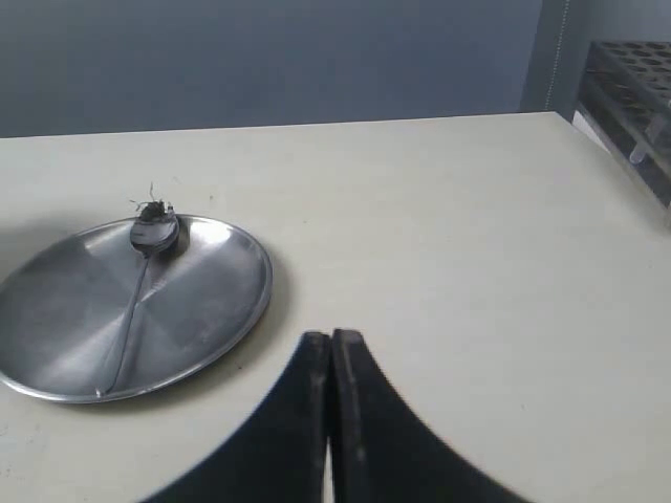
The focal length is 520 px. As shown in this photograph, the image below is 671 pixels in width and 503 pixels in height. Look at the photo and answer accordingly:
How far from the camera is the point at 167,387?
1.075ft

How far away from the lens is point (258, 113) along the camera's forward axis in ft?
2.975

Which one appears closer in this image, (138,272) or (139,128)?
(138,272)

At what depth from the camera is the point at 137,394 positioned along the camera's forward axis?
304 millimetres

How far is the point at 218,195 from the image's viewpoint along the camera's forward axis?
530mm

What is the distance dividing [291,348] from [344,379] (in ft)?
0.882

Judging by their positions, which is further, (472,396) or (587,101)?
(587,101)

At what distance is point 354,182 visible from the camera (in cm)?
54.5

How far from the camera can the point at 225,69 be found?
2.807 ft

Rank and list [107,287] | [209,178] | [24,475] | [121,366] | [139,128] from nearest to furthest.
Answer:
[24,475] < [121,366] < [107,287] < [209,178] < [139,128]

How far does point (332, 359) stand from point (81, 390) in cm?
27.8

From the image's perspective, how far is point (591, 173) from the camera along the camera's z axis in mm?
551

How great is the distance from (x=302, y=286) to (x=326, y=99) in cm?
57.9

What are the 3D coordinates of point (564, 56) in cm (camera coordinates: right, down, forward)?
(40.7, -30.8, 92.2)

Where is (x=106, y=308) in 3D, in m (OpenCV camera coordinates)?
(-0.169, 0.058, 0.385)

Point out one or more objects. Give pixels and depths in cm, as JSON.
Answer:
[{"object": "dark rack", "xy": [629, 85], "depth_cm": 52.6}]

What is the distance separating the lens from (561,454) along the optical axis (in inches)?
11.38

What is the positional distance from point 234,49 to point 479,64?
0.438 meters
